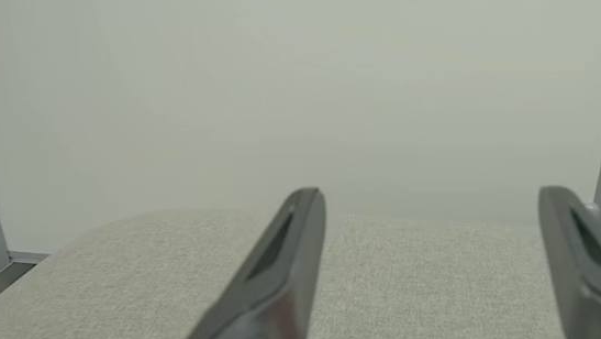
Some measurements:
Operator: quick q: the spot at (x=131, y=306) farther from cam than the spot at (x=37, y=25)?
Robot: no
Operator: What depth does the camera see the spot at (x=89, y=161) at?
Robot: about 906mm
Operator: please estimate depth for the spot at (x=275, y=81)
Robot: about 783mm
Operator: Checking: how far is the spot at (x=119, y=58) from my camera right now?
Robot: about 825mm
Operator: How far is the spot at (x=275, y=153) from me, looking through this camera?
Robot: about 827mm
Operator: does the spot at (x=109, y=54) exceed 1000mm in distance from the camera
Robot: no
